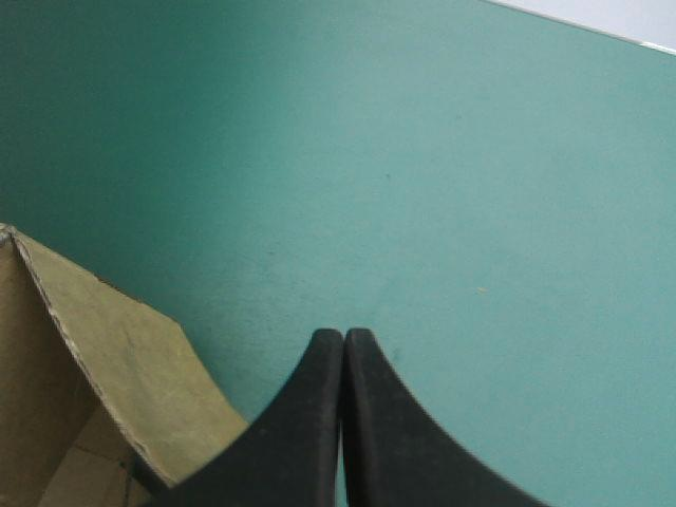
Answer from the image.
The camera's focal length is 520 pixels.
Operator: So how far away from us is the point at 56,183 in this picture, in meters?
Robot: 0.401
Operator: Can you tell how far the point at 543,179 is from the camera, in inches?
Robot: 18.1
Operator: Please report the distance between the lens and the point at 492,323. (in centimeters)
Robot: 40.9
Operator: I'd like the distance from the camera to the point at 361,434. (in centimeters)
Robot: 7.8
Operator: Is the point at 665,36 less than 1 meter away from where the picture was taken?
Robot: Yes.
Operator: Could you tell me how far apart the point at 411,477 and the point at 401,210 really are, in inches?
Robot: 14.7
